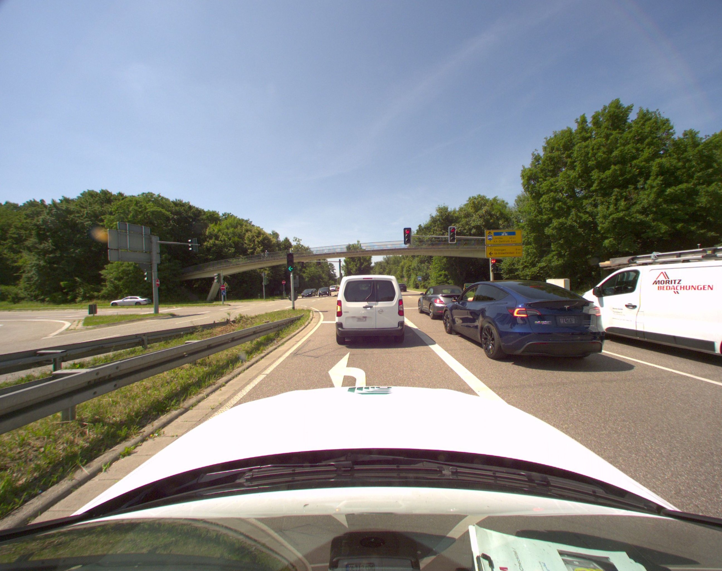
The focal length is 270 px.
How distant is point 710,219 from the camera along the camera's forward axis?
15800 millimetres

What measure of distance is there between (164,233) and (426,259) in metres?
50.0

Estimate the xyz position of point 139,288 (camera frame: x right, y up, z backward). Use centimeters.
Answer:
(-3609, -74, -4300)

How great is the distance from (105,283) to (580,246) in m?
71.0

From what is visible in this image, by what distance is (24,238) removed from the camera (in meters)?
47.4

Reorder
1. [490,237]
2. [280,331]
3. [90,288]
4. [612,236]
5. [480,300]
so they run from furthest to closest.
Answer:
[90,288]
[490,237]
[612,236]
[280,331]
[480,300]

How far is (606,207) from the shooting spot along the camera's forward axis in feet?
58.5

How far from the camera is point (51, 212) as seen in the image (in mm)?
44538

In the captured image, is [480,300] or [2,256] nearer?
[480,300]

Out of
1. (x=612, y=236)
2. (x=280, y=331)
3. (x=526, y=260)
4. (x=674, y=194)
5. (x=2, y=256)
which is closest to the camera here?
(x=280, y=331)

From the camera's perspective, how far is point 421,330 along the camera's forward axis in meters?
9.04

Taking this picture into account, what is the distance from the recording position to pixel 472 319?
6.49 meters

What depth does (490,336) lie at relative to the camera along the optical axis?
18.2ft

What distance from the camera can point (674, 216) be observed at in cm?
1598

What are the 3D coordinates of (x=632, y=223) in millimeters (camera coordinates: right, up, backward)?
(16699, 3754, -16959)

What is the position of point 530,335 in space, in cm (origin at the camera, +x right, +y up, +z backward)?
(288, -88, -472)

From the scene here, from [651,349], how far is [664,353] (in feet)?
0.99

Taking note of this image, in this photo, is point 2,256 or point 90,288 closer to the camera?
point 90,288

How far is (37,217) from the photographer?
50427mm

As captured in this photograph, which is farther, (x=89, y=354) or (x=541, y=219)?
(x=541, y=219)

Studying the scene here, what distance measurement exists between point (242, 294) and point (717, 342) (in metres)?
55.0

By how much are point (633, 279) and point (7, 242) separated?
88.9 metres

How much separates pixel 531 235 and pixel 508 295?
27.1 meters
